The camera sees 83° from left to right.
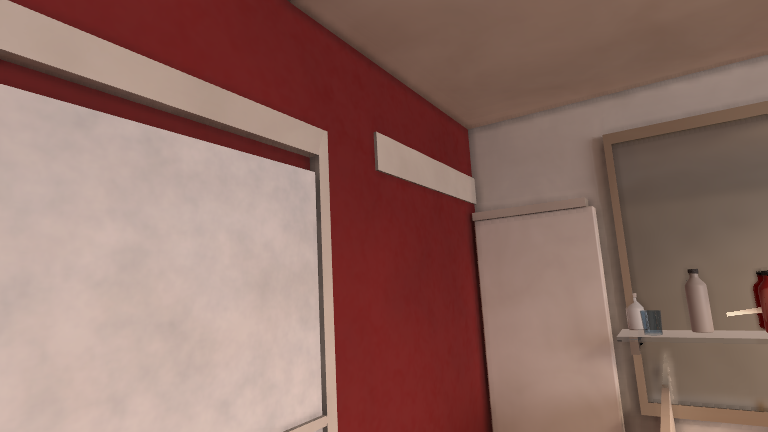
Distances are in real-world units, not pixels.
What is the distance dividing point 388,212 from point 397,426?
72.0 centimetres

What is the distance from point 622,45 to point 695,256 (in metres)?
0.89

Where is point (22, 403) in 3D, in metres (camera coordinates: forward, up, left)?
(0.610, -0.263, 0.507)

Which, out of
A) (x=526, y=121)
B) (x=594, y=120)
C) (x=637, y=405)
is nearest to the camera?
(x=637, y=405)

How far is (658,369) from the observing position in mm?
1774

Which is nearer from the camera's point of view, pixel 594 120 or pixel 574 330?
pixel 574 330

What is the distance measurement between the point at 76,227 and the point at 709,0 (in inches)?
70.19

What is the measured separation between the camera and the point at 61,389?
650 millimetres

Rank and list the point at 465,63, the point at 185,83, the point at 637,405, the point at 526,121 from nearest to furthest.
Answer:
the point at 185,83
the point at 465,63
the point at 637,405
the point at 526,121

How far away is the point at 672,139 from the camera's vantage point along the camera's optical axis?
1832mm

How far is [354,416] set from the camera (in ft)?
4.12

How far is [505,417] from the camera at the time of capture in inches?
80.00

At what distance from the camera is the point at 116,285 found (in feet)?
2.41

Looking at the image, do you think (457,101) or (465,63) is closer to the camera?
(465,63)

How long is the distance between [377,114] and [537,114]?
39.68 inches

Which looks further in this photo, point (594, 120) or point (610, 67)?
point (594, 120)

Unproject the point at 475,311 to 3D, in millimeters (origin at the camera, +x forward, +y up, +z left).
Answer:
(2136, -469, -450)

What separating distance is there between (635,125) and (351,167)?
1369mm

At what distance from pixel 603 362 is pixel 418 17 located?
5.130ft

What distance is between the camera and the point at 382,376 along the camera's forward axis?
1.40 m

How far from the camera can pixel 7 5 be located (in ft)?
2.13

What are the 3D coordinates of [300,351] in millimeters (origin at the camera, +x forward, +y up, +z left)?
(1072, -334, 206)

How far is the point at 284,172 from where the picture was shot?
1.11 meters
